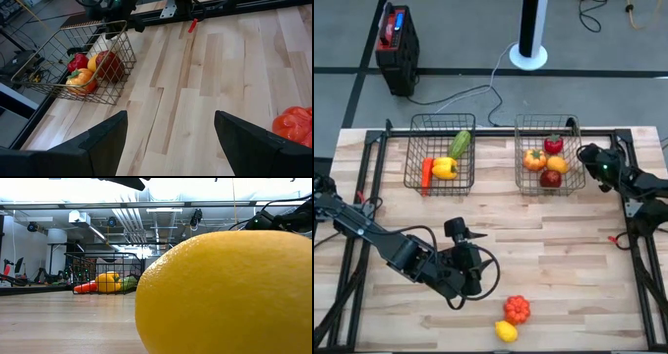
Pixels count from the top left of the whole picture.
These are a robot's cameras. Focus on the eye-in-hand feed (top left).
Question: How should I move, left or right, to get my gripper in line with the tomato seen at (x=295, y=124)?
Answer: Right

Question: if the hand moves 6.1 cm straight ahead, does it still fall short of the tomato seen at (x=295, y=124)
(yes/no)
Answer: Yes

